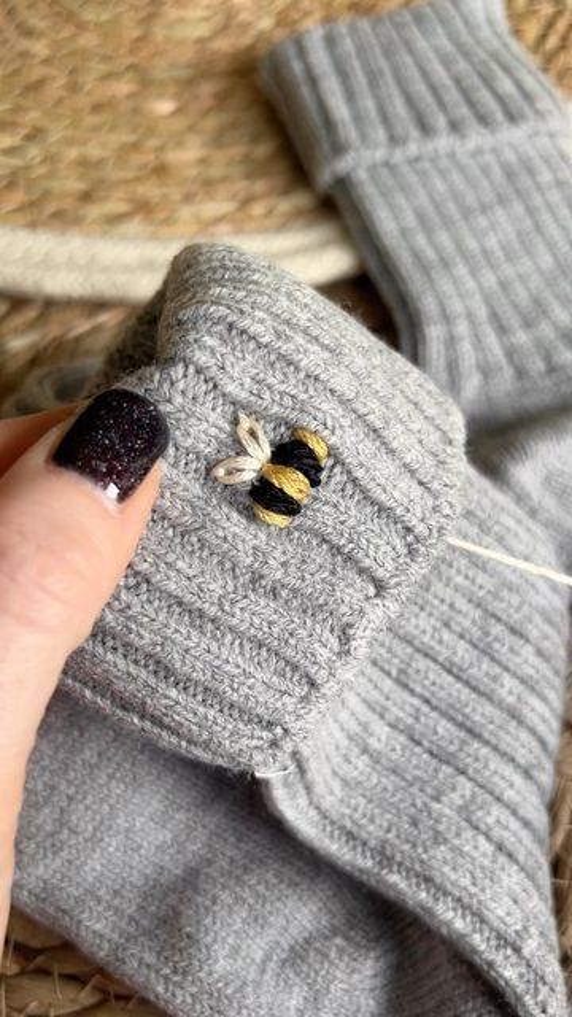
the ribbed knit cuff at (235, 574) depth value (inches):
9.1
